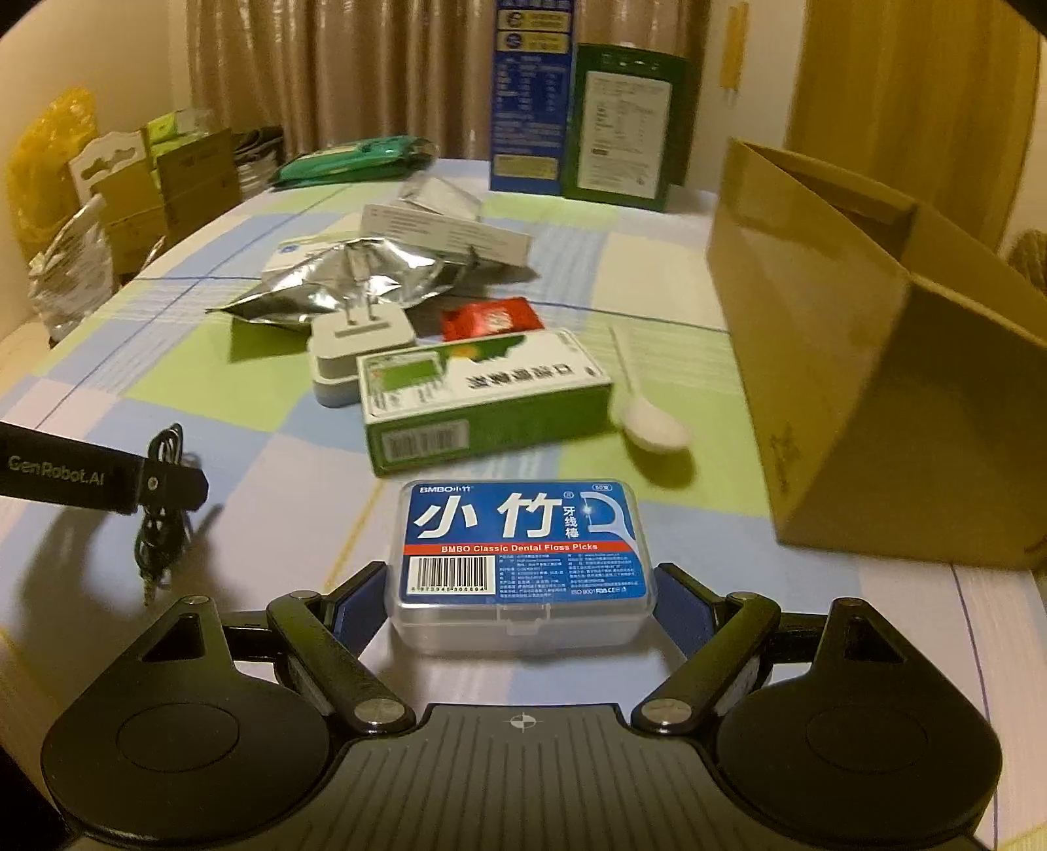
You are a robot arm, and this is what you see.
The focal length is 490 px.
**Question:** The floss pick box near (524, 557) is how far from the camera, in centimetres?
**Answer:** Estimated at 13.3 cm.

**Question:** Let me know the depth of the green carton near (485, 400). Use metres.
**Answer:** The green carton near (485, 400) sits about 0.208 m away.

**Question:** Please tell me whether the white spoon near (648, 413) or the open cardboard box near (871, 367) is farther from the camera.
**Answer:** The white spoon, I'd say.

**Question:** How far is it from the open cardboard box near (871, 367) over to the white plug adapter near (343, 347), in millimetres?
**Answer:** Roughly 238 mm in a straight line.

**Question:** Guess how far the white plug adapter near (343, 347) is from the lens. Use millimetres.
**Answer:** Around 241 mm.

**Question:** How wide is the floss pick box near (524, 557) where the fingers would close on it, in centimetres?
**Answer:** Just about 7.3 cm.

